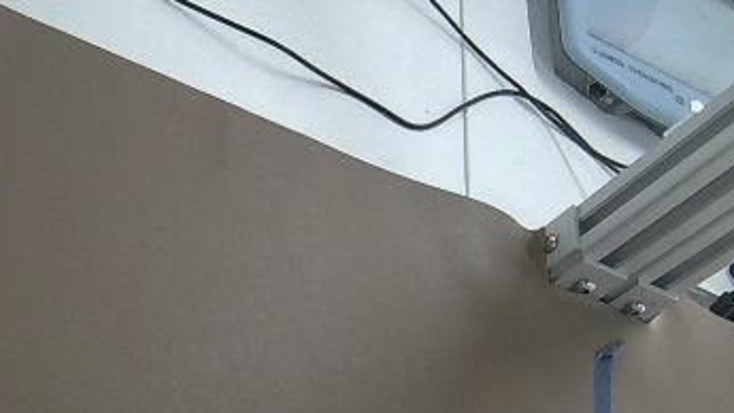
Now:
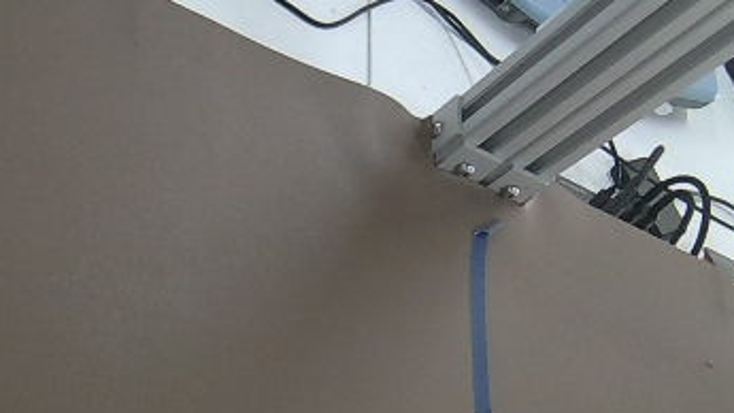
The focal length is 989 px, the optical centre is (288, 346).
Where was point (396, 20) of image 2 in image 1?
[494, 118]
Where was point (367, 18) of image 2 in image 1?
[462, 117]
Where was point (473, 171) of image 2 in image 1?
[593, 288]
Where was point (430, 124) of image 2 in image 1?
[544, 237]
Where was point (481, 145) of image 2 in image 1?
[603, 260]
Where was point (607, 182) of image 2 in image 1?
[730, 284]
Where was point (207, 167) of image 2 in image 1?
[303, 296]
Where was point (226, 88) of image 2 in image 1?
[322, 208]
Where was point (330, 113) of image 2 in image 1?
[435, 230]
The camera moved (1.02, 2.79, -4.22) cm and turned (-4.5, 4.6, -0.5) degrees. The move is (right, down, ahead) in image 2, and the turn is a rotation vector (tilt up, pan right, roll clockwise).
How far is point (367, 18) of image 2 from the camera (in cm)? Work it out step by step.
In image 1: (462, 117)
Lens distortion: small
With the camera's turn undone = (462, 117) rotated by (4.5, -4.6, 0.5) degrees = (386, 38)
Disparity in y = 38 - 18 = 20 px
Pixels from centre = 38 - 346 = -308 px
Depth = (focal length * move down - pixels from centre * move ahead) / disparity = (989 * 2.79 - (-308) * (-4.22)) / 20 = (2759.31 - 1299.76) / 20 = 1459.55 / 20 = 73.0 cm
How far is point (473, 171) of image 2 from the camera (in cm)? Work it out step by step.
In image 1: (593, 288)
Lens distortion: small
With the camera's turn undone = (593, 288) rotated by (4.5, -4.6, 0.5) degrees = (511, 214)
Disparity in y = 214 - 171 = 43 px
Pixels from centre = 214 - 346 = -132 px
Depth = (focal length * move down - pixels from centre * move ahead) / disparity = (989 * 2.79 - (-132) * (-4.22)) / 43 = (2759.31 - 557.04) / 43 = 2202.27 / 43 = 51.2 cm
